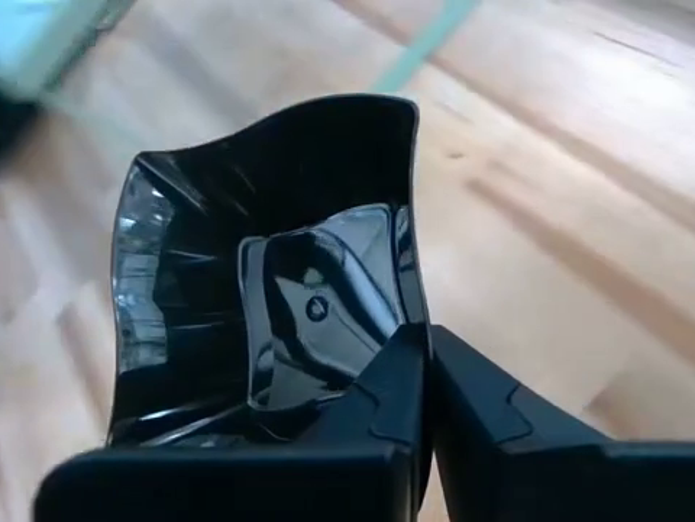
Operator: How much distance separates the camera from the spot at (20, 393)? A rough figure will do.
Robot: 36 centimetres from the camera.
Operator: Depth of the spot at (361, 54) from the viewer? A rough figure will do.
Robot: Somewhere near 30 centimetres.
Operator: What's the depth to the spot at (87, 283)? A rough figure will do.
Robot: Looks like 36 centimetres.
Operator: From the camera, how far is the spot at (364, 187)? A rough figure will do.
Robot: Somewhere near 12 centimetres.
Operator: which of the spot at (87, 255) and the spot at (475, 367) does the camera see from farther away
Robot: The spot at (87, 255) is farther.
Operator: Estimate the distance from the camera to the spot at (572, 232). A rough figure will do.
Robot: Depth: 21 centimetres.
